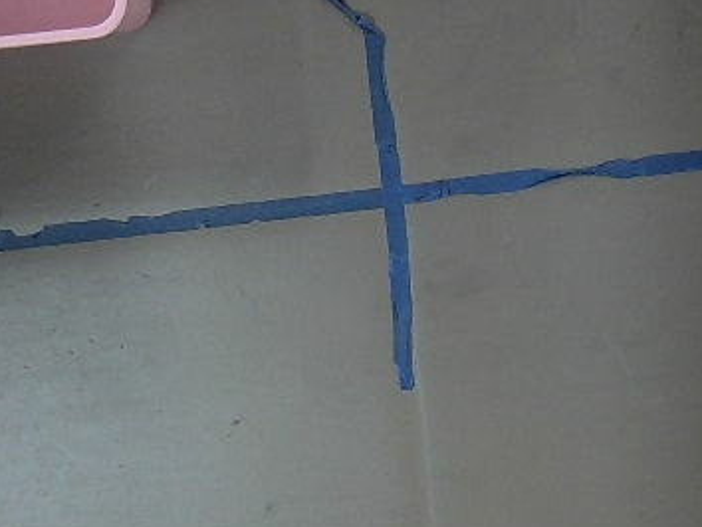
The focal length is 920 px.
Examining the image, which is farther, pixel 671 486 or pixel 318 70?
pixel 671 486

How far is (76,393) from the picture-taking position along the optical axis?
479 mm

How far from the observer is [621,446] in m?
0.49

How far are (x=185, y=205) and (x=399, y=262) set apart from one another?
0.364 feet

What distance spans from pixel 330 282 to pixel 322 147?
68 mm

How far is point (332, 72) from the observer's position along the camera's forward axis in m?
0.45

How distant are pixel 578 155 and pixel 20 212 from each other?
0.28 meters

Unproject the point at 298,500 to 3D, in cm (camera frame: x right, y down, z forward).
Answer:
(-2.9, 12.9, 49.3)

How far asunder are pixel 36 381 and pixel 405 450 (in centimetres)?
19.7

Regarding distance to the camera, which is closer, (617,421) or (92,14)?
(92,14)

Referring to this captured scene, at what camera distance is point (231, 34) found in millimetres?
447

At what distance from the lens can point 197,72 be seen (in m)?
0.45

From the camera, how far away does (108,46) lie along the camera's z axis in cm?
44.7

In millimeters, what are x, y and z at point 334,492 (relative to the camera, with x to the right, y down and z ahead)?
(-9, 124, 492)

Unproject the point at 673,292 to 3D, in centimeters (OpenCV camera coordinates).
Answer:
(16.6, 1.5, 47.5)

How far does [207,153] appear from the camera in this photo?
1.500ft

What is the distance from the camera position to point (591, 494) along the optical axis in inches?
19.51

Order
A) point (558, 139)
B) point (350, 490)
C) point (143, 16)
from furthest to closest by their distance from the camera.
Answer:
1. point (350, 490)
2. point (558, 139)
3. point (143, 16)

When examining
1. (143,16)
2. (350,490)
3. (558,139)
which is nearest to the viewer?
(143,16)

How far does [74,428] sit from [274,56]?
21.9 centimetres

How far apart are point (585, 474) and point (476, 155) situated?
0.599 ft

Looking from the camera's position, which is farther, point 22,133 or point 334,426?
point 334,426

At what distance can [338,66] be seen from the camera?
0.45m
